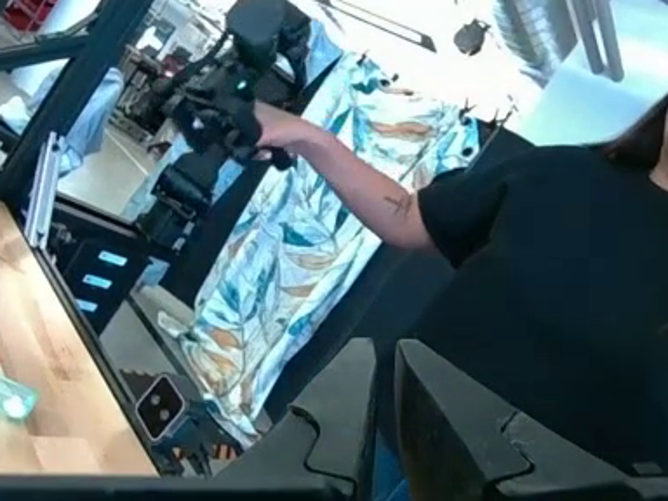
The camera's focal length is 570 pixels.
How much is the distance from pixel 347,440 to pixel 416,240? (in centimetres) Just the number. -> 67.6
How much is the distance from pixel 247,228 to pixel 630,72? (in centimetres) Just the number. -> 207.2
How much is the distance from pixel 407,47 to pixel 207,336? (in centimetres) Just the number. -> 189.7
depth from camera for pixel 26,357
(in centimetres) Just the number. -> 46.3
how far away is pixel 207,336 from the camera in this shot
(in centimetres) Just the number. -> 282.0
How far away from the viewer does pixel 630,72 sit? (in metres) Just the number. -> 2.805
